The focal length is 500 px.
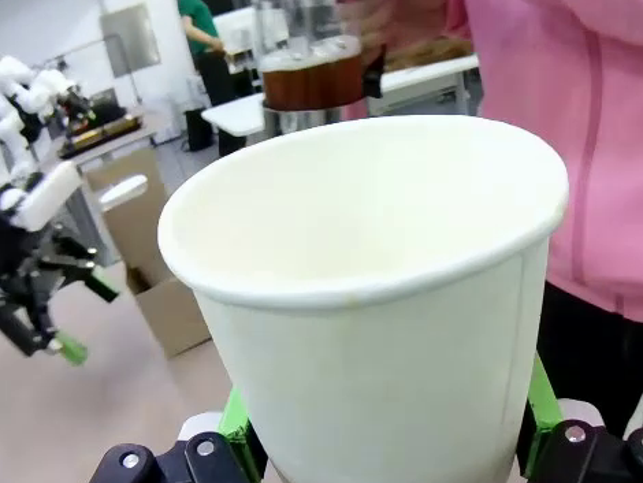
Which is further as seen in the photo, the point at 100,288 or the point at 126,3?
the point at 126,3

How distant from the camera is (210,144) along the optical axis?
5.027 m

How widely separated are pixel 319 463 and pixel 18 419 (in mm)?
598

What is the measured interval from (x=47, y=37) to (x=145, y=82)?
1444 mm

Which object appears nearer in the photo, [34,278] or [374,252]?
[374,252]

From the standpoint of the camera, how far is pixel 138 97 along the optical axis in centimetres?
591.1

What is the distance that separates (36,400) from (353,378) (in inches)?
24.68

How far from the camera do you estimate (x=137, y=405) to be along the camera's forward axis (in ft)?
1.647

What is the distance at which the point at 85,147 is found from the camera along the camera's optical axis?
6.193ft

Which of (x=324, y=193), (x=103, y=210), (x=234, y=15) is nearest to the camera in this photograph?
(x=324, y=193)

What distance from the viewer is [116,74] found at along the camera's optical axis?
5.685 metres

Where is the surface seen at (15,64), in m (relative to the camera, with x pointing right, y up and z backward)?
(-1.524, 0.855, -2.034)

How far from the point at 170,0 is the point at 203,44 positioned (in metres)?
2.304

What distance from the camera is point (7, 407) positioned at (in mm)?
543

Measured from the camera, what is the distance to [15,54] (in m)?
4.961

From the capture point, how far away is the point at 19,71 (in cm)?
199.2

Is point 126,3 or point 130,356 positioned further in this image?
point 126,3

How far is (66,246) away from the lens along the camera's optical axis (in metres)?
0.491

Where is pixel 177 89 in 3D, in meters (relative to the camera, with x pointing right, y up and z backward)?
(-1.849, 1.907, -5.968)

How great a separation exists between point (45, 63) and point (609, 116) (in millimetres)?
6432

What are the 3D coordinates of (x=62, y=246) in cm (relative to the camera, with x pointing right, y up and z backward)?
(-27.8, -0.6, -48.7)

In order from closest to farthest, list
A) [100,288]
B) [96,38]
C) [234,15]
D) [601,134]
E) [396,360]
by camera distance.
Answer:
[396,360]
[601,134]
[100,288]
[234,15]
[96,38]

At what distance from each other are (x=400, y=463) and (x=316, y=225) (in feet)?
0.219
